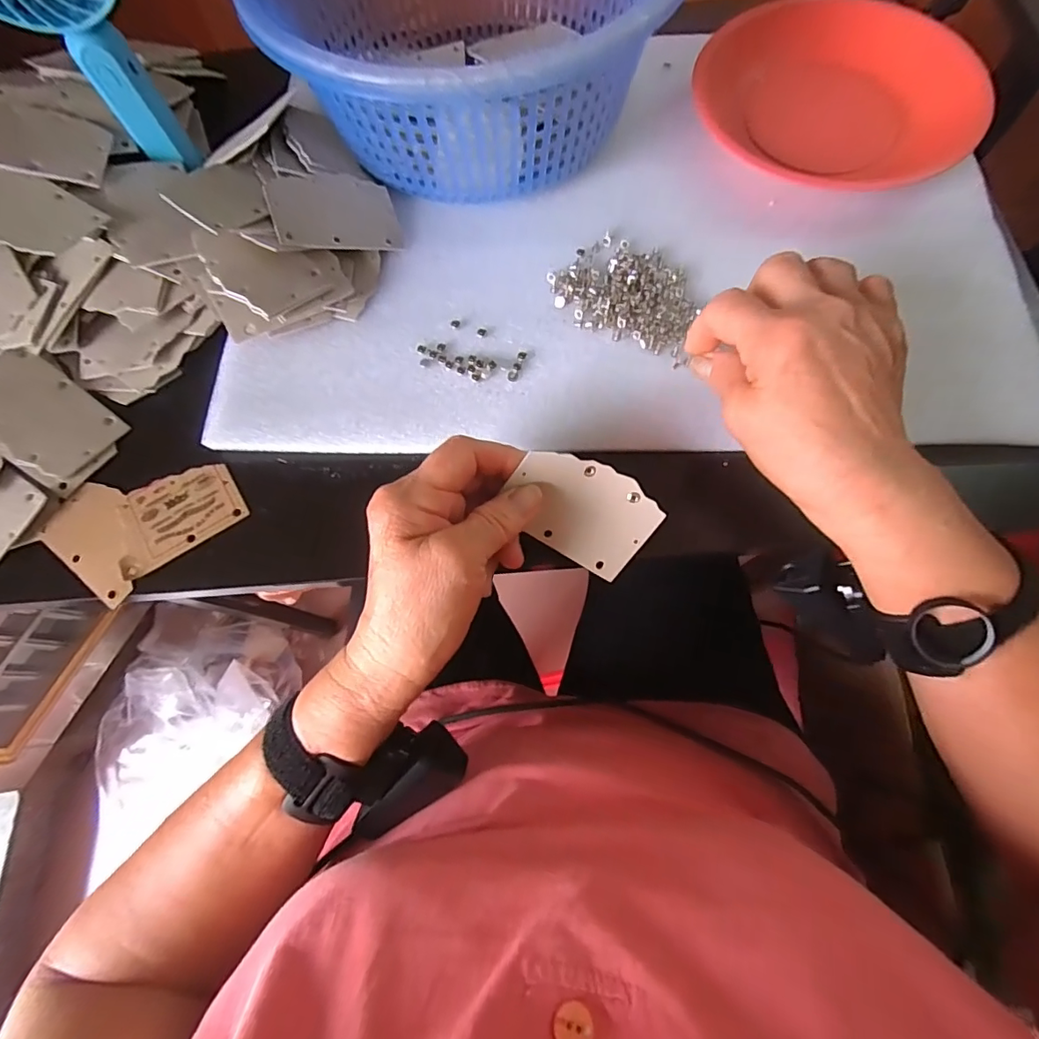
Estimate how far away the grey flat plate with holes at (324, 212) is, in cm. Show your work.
Edges: (267, 209), (396, 212)
Actual span ≈ 8.7 cm
Span in the image = √((396 - 267)² + (212 - 209)²) = 129 px
Focal length ≈ 510 px
Distance from the camera = focal length · actual span / span in the image = 510 · 8.7 / 129 = 34.4 cm
